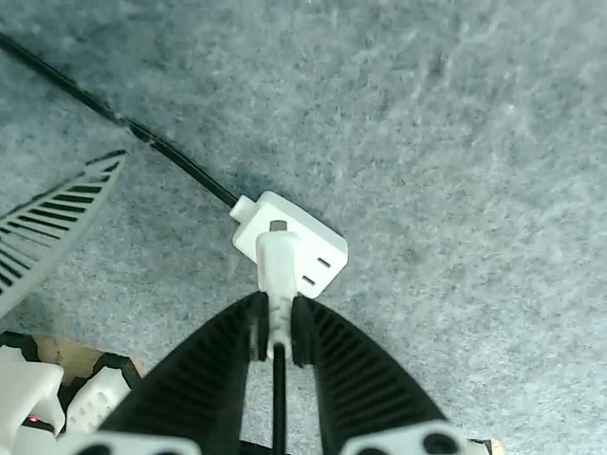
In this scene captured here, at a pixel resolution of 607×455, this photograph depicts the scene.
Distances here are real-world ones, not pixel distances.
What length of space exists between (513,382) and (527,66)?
175 millimetres

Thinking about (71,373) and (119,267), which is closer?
(119,267)

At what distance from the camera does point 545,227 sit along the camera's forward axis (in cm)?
20.5

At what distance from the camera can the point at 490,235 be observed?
0.21 meters

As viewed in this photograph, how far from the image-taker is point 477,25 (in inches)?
6.71

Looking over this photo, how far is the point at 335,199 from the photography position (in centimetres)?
20.1

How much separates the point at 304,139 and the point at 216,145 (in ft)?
0.13

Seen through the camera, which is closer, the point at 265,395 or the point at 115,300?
the point at 115,300

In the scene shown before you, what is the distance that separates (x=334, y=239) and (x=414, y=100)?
0.228ft

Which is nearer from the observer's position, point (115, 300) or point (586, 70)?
point (586, 70)

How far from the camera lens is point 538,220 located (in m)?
0.20

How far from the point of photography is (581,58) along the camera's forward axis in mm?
175

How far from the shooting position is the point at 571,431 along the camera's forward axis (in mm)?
270

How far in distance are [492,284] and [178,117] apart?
0.17 m

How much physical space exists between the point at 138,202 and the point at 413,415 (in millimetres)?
163

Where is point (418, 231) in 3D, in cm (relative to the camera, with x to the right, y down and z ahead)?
(5.0, 0.2, 20.7)

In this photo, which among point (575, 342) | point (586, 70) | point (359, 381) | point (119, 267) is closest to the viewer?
point (359, 381)

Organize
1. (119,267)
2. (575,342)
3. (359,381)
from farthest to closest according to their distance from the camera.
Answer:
(575,342) → (119,267) → (359,381)

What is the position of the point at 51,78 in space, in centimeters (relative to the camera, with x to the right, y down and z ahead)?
(-10.8, -6.2, 17.6)

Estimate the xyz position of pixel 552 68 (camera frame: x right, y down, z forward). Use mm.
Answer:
(97, -65, 176)

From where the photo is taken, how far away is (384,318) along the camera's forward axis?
0.23 meters

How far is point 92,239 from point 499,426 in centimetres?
25.7

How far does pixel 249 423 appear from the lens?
0.26m
